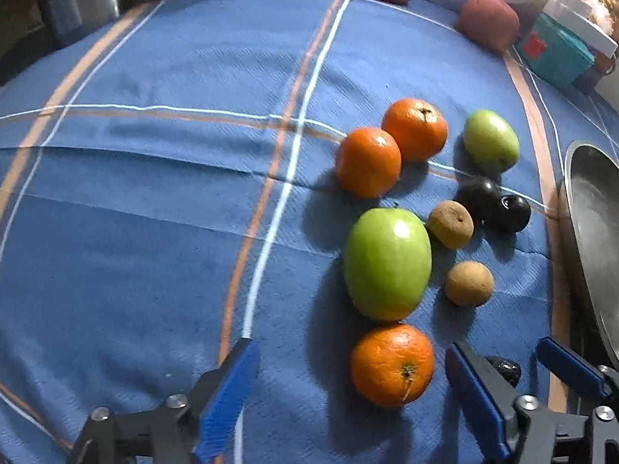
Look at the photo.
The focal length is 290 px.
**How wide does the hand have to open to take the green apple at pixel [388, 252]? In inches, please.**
It's about 1.4 in across.

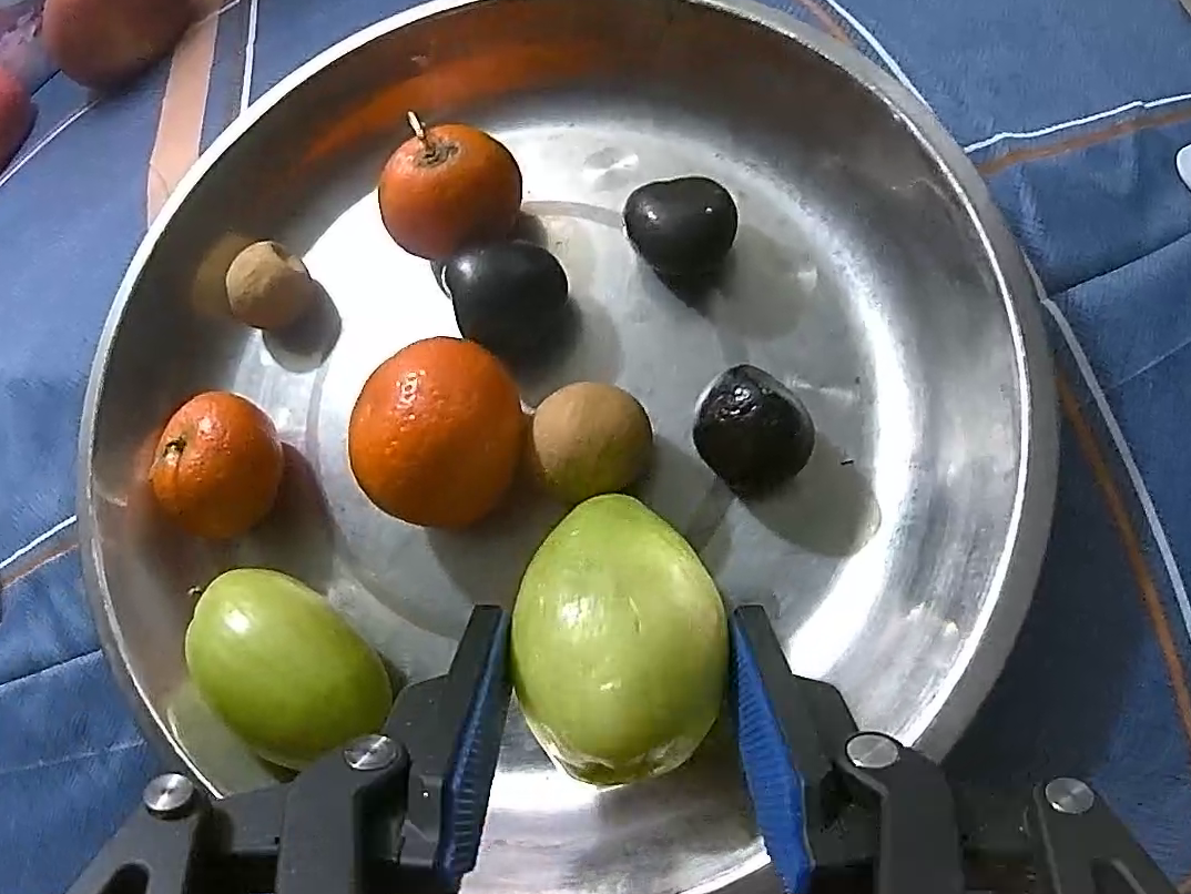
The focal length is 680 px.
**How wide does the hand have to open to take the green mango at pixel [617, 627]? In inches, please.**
It's about 1.4 in across.

